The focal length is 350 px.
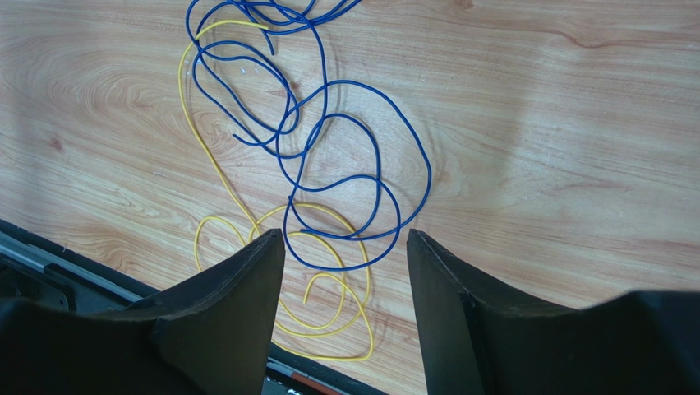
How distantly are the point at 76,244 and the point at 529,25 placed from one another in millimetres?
441

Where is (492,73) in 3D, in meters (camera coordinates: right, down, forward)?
(0.075, -0.062, 0.180)

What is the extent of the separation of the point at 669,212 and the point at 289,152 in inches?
8.21

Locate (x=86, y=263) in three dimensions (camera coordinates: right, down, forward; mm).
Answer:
(-279, 74, 376)

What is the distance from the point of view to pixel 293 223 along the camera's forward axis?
253 mm

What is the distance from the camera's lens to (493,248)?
8.03 inches

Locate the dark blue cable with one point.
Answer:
(428, 169)

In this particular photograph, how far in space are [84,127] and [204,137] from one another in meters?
0.139

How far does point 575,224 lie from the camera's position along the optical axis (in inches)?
7.25

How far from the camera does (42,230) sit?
386 mm

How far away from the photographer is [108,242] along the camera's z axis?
1.132ft

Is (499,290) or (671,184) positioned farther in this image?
(671,184)

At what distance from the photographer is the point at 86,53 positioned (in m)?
0.287

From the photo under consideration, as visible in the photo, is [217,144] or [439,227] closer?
[439,227]

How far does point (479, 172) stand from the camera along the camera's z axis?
19.6 cm

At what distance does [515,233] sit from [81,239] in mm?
404

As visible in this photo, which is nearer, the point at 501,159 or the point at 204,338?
the point at 204,338

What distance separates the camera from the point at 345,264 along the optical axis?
246 millimetres
